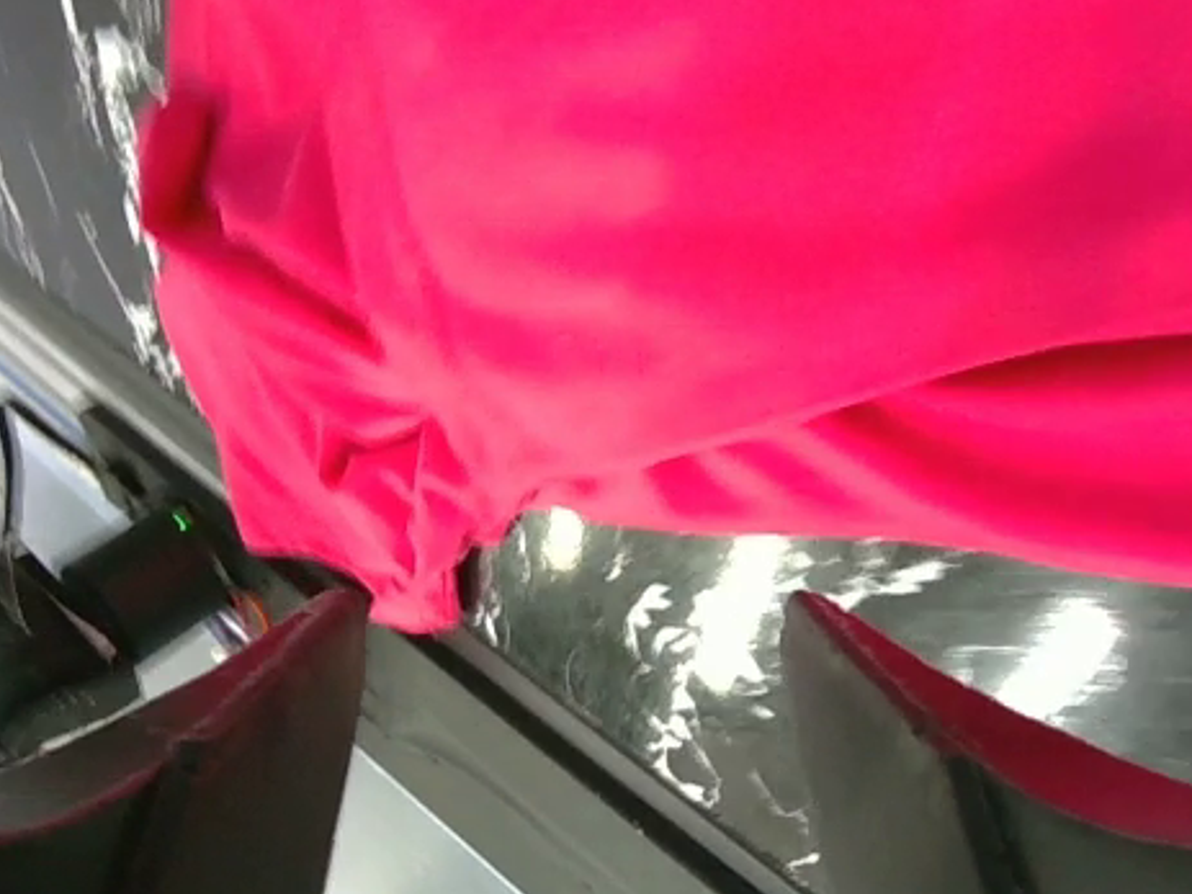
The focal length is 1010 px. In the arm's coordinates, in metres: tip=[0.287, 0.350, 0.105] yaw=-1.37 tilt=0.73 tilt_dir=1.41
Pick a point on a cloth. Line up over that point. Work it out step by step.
Cloth: at (711, 191)
Spot straight below the gripper: (800, 419)
Offset right in the picture ≈ -0.024 m
Offset up in the picture ≈ 0.039 m
Picture right, in the arm's axes = (cos(yaw), sin(yaw)) = (cos(-1.37), sin(-1.37)) = (0.199, -0.980)
Picture up, in the arm's axes = (-sin(yaw), cos(yaw)) = (0.980, 0.199)
Move = offset right · picture right + offset up · picture up = -0.024 · (0.199, -0.980) + 0.039 · (0.980, 0.199) = (0.033, 0.031) m
Target = tip + move = (0.287, 0.350) + (0.033, 0.031) = (0.320, 0.381) m
Distance to move = √(0.033² + 0.031²) = 0.045 m
Lined up before the move (within 0.02 m)? 0.045 ≥ 0.02, so no
